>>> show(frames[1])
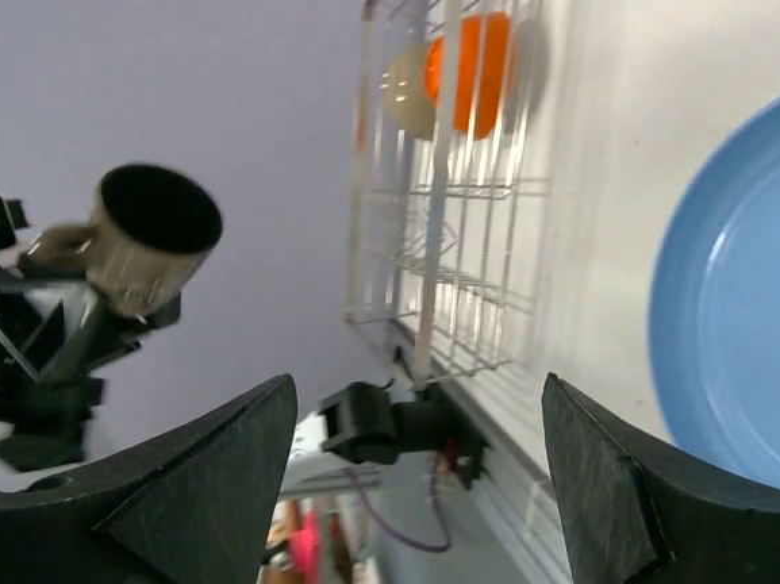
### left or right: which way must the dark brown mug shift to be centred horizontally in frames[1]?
Right.

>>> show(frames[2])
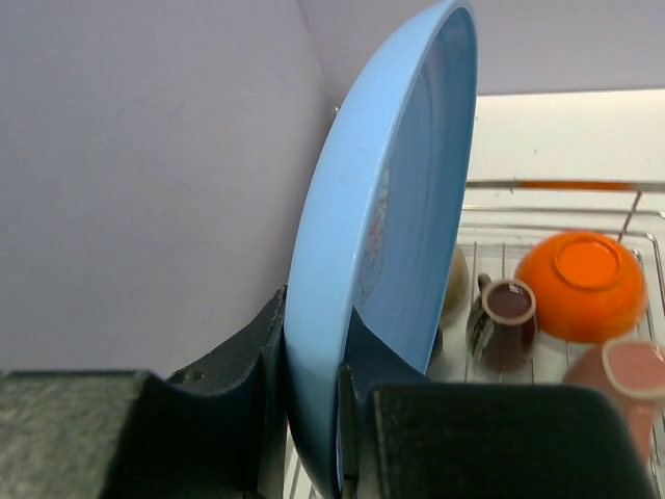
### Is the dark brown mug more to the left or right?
Right.

